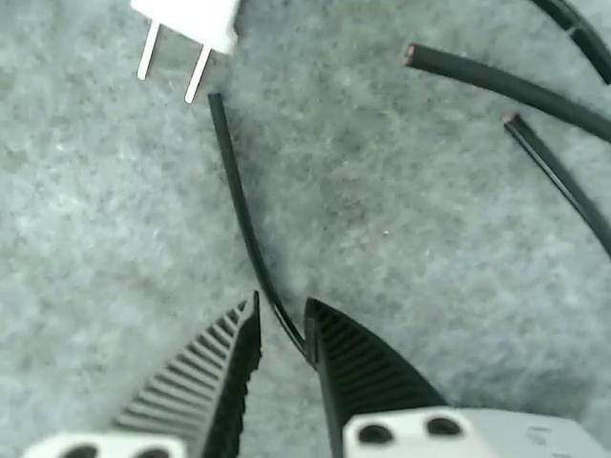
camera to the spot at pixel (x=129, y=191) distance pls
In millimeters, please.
Around 109 mm.
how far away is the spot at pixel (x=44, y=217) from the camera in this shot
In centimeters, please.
Maybe 11.0 cm.
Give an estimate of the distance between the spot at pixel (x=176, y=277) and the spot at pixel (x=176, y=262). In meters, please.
Roughly 0.004 m in a straight line.
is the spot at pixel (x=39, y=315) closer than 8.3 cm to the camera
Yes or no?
No.
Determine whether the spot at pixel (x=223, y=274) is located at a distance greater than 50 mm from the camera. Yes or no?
Yes.
